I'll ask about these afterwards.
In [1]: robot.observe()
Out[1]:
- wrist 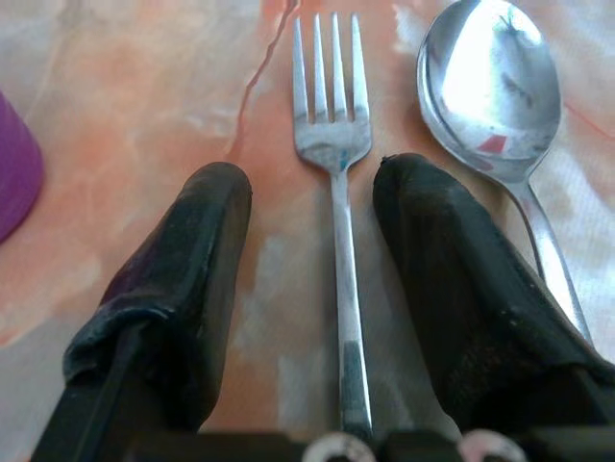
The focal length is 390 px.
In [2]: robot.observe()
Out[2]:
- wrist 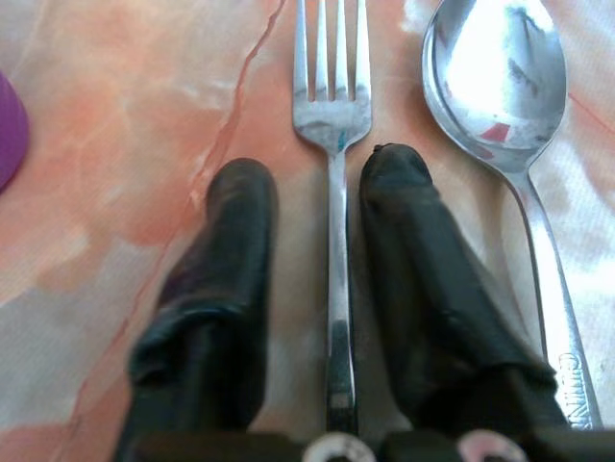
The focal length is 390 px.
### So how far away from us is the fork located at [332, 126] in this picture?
Close to 10.9 centimetres.

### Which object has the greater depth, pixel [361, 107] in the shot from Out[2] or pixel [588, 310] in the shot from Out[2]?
Pixel [361, 107] in the shot from Out[2], it's more distant.

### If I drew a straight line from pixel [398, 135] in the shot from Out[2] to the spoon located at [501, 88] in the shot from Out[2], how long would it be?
About 3.5 centimetres, straight-line.

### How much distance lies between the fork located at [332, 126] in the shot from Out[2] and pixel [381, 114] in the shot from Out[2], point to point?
About 1.5 centimetres apart.

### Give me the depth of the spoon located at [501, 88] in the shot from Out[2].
About 11.1 centimetres.

